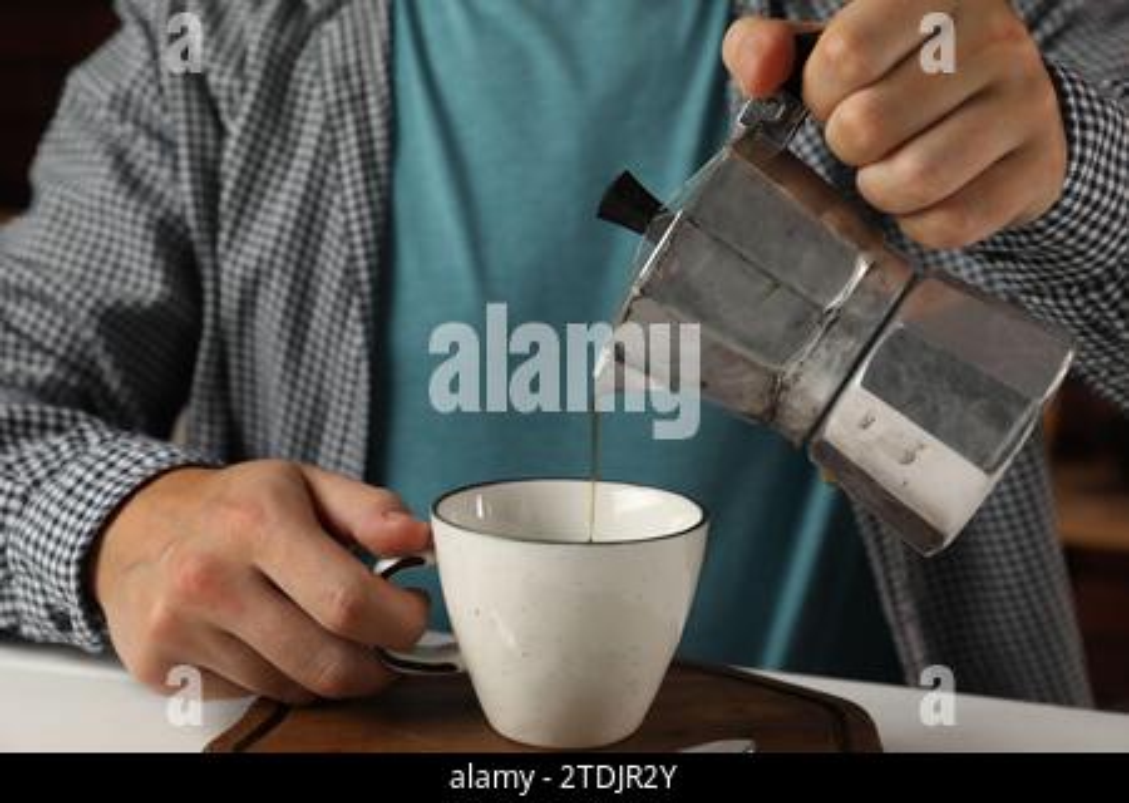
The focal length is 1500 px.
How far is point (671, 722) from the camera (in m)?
0.619
